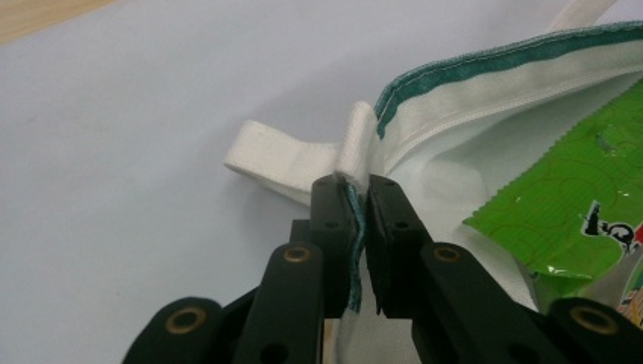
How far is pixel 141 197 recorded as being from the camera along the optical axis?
0.175 meters

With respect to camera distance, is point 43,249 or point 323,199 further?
point 43,249

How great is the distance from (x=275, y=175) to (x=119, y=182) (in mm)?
98

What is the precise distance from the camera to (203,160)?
0.182 m

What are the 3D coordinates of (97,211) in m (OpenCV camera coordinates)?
(-0.117, 0.015, 0.171)

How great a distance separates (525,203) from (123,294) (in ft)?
0.573

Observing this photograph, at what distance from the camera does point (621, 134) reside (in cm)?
8.7

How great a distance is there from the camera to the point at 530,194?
3.24 inches

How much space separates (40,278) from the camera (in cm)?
16.1

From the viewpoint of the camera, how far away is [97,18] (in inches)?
8.11

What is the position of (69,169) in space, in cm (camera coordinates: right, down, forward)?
(-13.7, -0.7, 17.7)

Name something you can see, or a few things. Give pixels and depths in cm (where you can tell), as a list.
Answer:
- white strap [276,161]
- packet [577,188]: 8.0 cm

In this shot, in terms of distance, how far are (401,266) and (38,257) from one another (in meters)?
0.183

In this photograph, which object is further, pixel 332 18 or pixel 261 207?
pixel 332 18

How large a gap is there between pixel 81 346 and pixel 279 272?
0.148 meters

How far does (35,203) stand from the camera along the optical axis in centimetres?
17.1

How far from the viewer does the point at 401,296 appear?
0.077 m

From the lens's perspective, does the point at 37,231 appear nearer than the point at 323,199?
No
